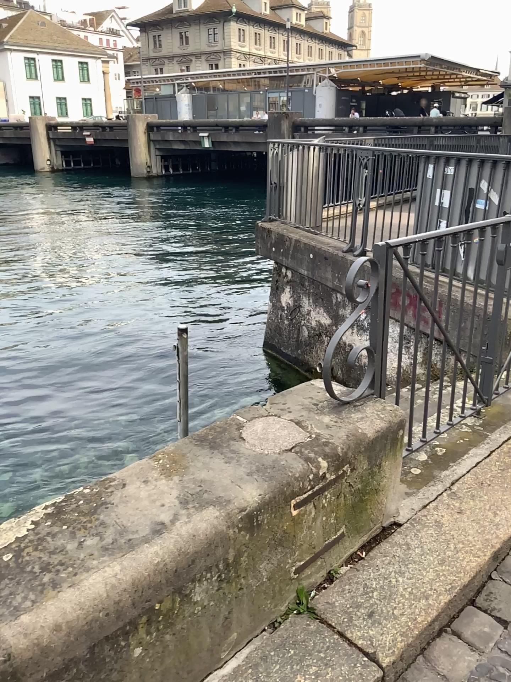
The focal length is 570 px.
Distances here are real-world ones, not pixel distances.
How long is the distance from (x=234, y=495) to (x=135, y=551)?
33 cm

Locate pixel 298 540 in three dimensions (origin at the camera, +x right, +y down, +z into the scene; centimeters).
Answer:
(14, 65, 177)

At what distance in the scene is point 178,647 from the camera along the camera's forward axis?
1.47 m

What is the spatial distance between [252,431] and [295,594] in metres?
0.52

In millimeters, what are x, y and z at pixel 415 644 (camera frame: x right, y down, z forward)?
(490, 948, 1731)

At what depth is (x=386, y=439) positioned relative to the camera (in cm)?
203

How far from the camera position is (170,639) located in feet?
4.73

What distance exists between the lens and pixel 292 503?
1.70 m

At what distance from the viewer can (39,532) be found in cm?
142

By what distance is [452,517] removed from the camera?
7.20ft

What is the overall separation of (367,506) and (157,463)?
2.70 feet

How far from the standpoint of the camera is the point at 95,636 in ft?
4.10

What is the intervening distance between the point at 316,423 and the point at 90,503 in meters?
0.80

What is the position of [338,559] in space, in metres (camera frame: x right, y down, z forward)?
(0.29, 0.78, 1.96)

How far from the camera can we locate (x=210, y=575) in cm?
150

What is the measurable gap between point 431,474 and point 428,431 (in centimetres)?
36

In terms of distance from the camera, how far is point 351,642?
167cm
